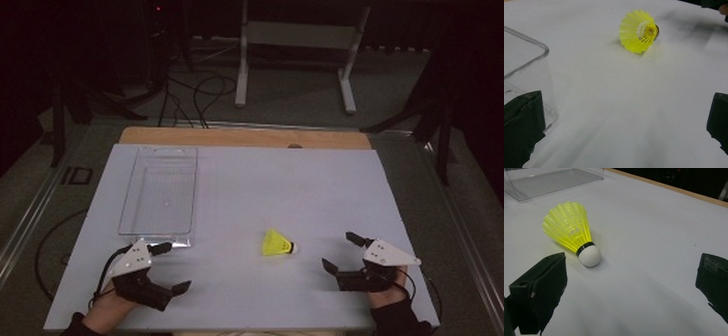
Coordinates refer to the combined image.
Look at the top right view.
Query: the shuttlecock seen at (638, 30) broader than 5 inches
Options: Yes | No
Result: No
Query: So how far away from us is the shuttlecock seen at (638, 30) in this picture?
Options: 3 inches | 11 inches | 6 inches
Result: 11 inches
